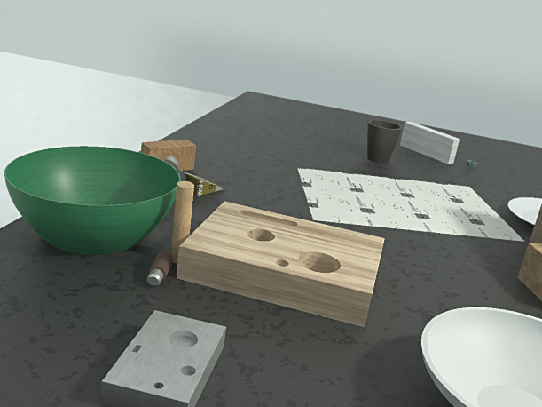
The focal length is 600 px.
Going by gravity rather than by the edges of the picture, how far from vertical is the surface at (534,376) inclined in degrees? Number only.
61
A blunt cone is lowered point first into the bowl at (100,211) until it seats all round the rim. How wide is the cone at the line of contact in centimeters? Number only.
17.6
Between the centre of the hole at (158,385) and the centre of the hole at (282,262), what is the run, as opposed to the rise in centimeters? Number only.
19.7
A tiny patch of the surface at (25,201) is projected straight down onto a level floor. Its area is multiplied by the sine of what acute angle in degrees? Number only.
10
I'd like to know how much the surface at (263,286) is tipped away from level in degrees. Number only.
90
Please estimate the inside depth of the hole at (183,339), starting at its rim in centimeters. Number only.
0.5
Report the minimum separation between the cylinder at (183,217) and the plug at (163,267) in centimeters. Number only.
0.4
